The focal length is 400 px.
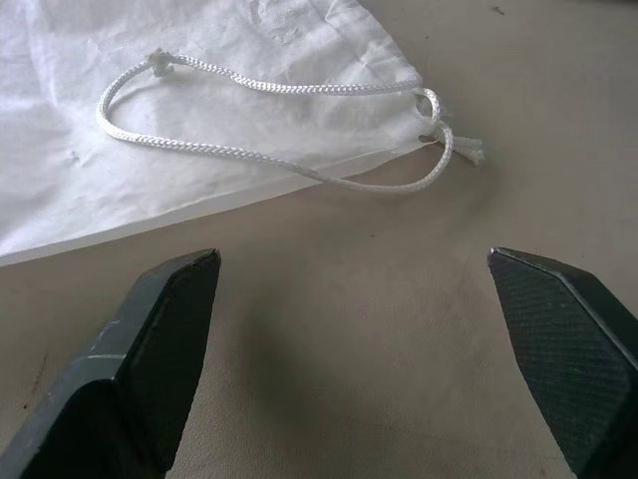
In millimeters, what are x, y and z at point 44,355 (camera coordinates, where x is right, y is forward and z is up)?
(-67, 94, -27)

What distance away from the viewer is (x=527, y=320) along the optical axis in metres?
0.08

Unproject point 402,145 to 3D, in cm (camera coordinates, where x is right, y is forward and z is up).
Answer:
(2.6, 12.9, 3.2)

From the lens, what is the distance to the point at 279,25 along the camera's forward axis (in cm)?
15.4

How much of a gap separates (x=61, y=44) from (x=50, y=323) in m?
0.10

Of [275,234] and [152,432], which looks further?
[275,234]

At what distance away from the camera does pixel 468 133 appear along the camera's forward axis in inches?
5.84

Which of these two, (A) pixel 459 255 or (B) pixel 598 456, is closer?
(B) pixel 598 456

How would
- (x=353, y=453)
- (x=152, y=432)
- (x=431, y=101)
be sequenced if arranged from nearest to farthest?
(x=152, y=432) → (x=353, y=453) → (x=431, y=101)

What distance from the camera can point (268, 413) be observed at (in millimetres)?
96

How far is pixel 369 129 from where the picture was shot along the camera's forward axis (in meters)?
0.13

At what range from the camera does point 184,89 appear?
0.433 ft

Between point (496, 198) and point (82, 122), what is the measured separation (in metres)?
0.14

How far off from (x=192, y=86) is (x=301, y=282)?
77 mm

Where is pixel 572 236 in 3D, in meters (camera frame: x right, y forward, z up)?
(0.082, 0.128, 0.002)

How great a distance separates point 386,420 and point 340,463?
0.01m

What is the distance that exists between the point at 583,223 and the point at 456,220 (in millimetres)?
43

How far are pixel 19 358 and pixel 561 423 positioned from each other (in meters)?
0.12

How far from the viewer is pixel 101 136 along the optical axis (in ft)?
0.39

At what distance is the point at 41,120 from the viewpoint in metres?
0.12

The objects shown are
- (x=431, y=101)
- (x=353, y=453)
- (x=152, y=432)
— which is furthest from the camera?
(x=431, y=101)

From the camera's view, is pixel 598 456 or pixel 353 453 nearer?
pixel 598 456

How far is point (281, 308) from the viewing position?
0.11m
